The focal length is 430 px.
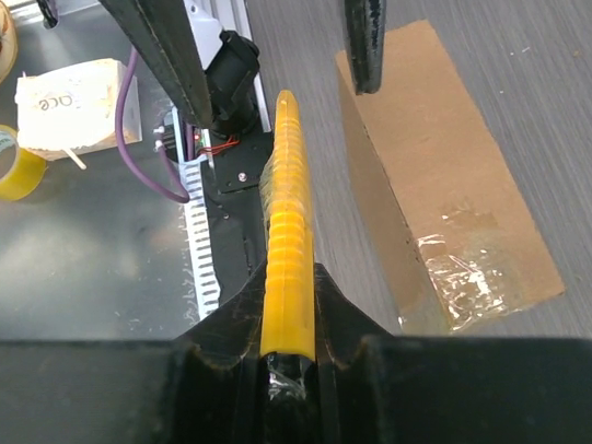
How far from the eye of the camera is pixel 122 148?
1.294 feet

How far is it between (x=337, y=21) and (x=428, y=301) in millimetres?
458

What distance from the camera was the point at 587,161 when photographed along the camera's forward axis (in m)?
0.482

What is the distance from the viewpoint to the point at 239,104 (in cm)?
46.3

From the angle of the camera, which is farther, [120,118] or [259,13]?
[259,13]

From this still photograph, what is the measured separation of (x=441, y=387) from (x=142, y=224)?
55.6 centimetres

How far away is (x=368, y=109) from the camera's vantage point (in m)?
0.254

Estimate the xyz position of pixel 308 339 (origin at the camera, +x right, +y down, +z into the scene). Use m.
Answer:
(0.002, 0.022, 0.080)

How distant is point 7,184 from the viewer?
551 mm

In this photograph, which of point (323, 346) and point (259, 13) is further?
point (259, 13)

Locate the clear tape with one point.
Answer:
[463,266]

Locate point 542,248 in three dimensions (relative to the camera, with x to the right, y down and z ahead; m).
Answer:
(0.128, 0.014, 0.220)

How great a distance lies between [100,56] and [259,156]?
0.304m

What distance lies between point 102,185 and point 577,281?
0.583 metres

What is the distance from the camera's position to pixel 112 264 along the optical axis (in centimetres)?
54.1

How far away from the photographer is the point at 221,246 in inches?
20.59

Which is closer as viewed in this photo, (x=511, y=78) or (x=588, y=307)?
(x=588, y=307)

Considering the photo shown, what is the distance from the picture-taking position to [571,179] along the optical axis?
480 millimetres
